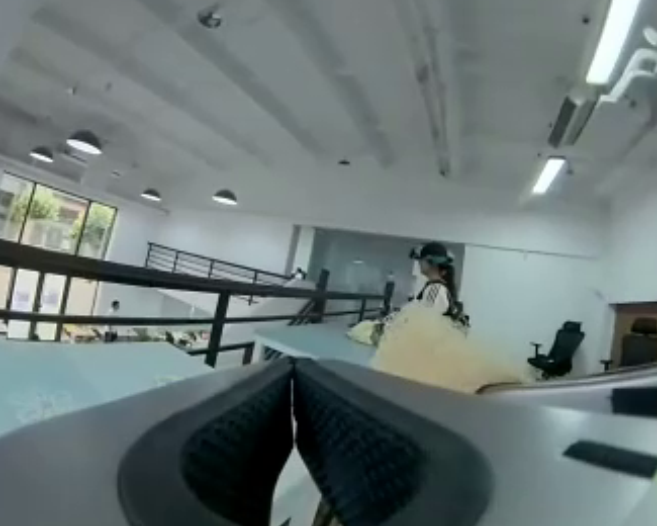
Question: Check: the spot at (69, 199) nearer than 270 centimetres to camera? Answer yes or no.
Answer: no

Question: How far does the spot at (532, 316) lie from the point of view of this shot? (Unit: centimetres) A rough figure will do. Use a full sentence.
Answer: Along the camera's viewing axis, the spot at (532, 316) is 457 centimetres out.

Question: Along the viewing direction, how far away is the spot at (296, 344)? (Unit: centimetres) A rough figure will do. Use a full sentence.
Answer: Looking through the camera, the spot at (296, 344) is about 173 centimetres away.

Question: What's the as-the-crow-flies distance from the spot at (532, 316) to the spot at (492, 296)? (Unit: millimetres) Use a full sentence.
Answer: As the crow flies, the spot at (532, 316) to the spot at (492, 296) is 732 millimetres.

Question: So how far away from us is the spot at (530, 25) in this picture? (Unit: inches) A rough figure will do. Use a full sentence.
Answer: The spot at (530, 25) appears at a camera distance of 74 inches.

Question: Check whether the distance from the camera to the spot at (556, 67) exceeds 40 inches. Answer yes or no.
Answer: yes

